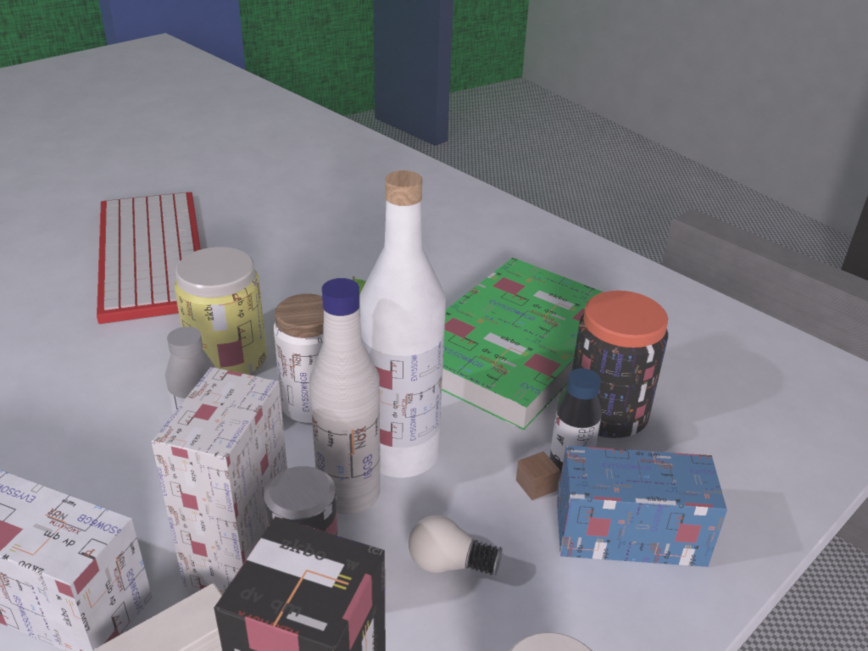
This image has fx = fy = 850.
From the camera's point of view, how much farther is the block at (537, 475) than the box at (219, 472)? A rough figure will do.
18cm
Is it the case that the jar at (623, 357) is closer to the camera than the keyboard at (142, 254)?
yes
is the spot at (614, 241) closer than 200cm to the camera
no
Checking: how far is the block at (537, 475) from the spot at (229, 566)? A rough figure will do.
29cm
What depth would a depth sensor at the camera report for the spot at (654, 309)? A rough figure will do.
84cm
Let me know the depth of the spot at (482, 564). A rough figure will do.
72cm
